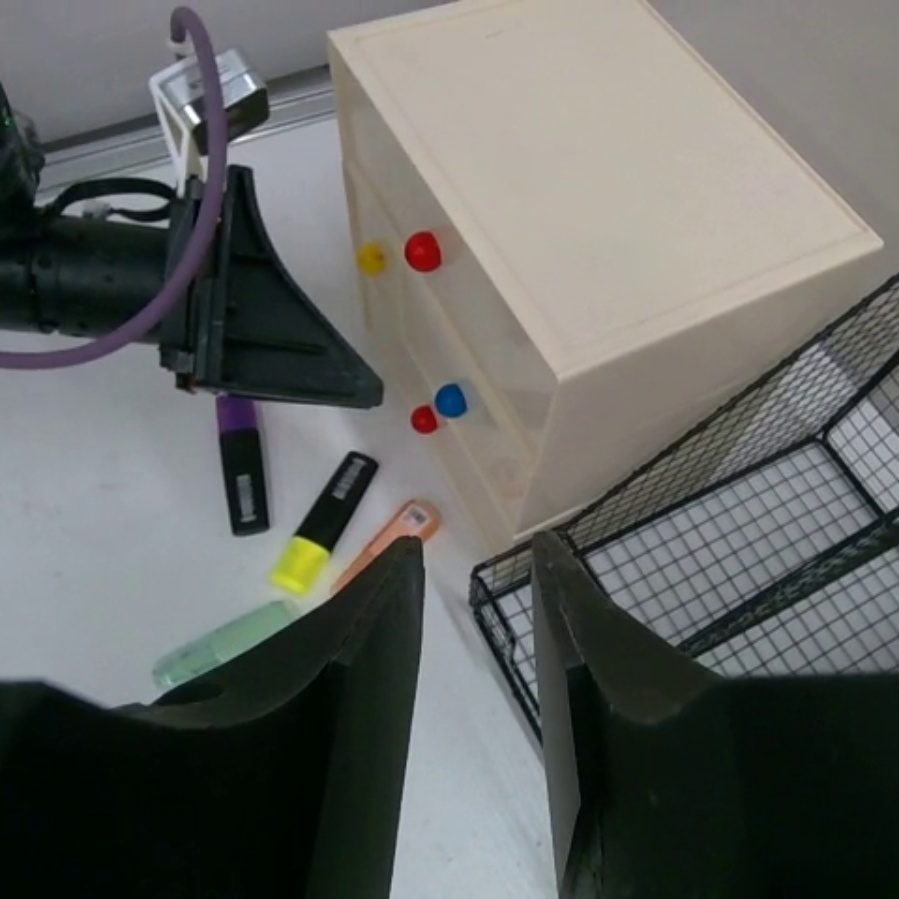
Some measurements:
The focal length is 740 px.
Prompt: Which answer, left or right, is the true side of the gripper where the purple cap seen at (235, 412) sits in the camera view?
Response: left

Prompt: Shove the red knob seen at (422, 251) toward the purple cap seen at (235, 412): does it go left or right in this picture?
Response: left

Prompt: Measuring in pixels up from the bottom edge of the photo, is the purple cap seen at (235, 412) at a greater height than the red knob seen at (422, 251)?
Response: no

